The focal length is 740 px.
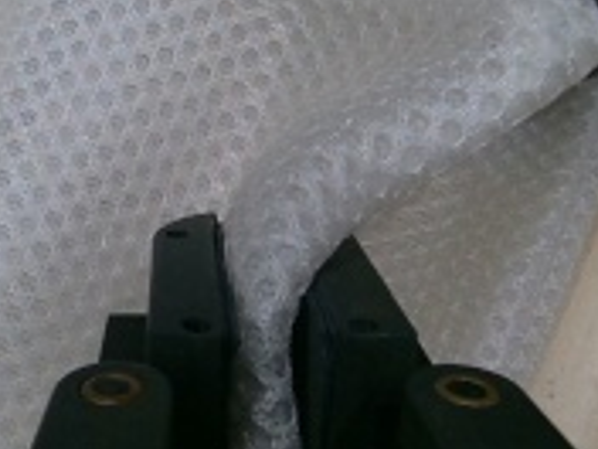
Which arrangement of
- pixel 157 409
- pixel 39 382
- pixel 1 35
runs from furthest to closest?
1. pixel 1 35
2. pixel 39 382
3. pixel 157 409

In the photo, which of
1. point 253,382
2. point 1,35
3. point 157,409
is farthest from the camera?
point 1,35

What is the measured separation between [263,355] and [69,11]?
0.259 feet

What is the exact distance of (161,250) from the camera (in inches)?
3.85

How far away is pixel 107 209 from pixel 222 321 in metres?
0.054

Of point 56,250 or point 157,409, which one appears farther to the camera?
point 56,250

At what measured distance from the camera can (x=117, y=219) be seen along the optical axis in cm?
12.8

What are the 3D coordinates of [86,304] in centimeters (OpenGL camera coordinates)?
(-3.7, -1.4, -12.5)

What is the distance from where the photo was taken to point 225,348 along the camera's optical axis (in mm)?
81

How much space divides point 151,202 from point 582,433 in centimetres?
8.5

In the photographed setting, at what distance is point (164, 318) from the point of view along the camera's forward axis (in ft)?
0.269

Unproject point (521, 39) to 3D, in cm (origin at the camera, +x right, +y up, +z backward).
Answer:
(2.7, 2.3, -9.9)

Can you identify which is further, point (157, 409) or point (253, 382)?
point (253, 382)

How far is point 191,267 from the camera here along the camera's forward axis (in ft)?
0.307

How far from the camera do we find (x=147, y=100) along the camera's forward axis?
5.11 inches

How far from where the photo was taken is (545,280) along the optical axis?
12.6cm

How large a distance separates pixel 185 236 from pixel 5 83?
5.9cm

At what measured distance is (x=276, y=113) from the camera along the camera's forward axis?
0.400ft

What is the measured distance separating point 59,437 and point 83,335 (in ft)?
0.206

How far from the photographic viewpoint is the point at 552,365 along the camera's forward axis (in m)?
0.133

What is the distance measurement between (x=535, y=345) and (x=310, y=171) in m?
0.054

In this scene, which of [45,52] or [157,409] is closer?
[157,409]

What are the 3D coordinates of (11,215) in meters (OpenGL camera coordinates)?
(-0.051, 0.002, -0.125)
